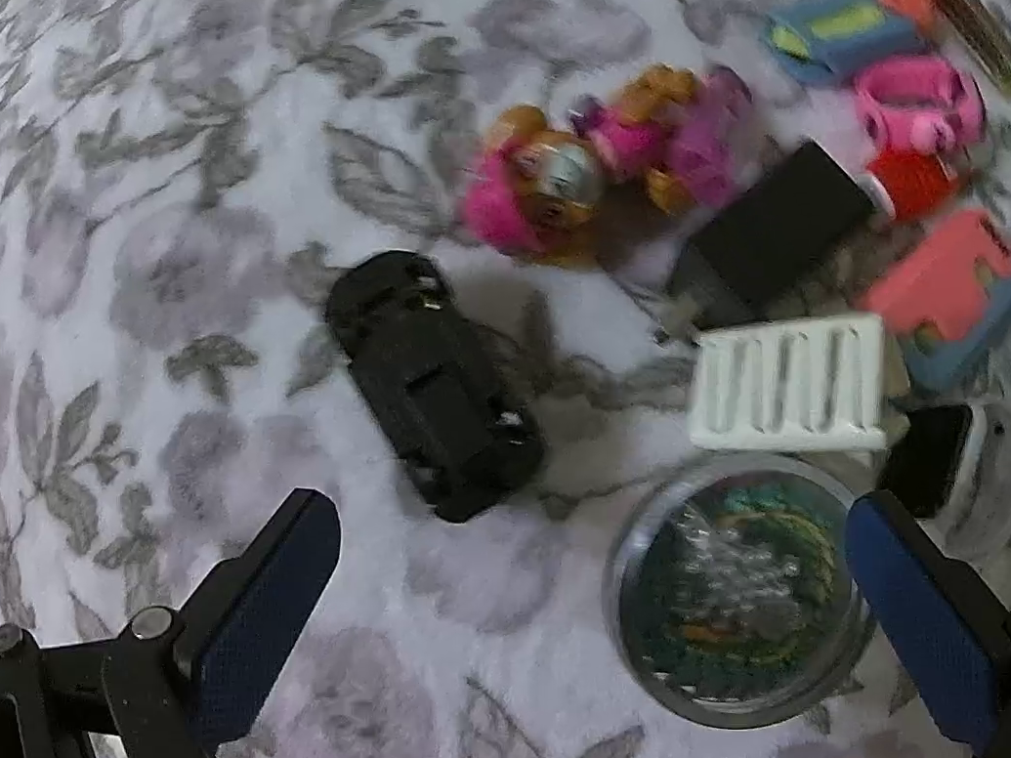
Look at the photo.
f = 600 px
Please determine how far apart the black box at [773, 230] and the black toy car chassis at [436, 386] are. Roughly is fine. 0.09 m
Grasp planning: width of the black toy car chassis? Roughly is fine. 0.04 m
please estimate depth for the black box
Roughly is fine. 0.15 m
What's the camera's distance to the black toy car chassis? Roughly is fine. 0.14 m
